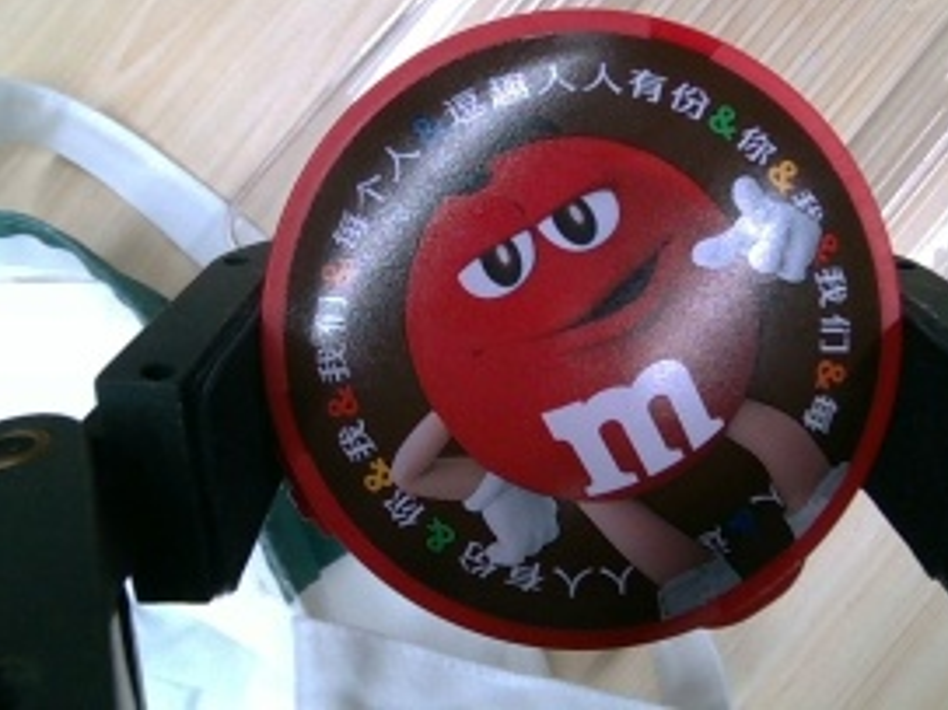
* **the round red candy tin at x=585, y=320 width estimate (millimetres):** 67
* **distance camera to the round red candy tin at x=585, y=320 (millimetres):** 77
